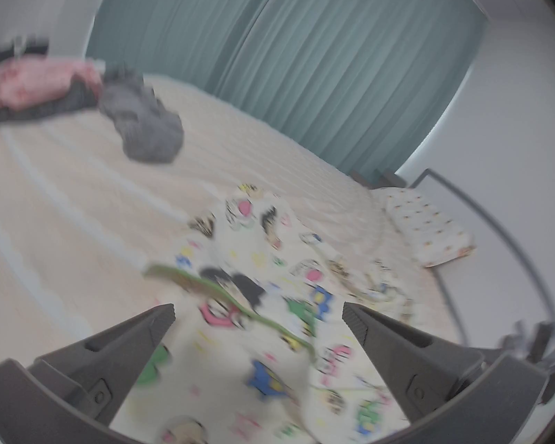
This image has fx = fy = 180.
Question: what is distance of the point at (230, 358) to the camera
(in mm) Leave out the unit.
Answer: 111

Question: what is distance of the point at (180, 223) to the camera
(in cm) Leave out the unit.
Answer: 18.8

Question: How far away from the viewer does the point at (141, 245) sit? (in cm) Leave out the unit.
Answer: 14.2

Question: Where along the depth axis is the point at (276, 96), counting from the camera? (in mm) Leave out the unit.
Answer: 1188

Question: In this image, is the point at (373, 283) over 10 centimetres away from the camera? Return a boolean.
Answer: True

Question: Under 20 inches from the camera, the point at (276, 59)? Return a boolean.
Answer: False

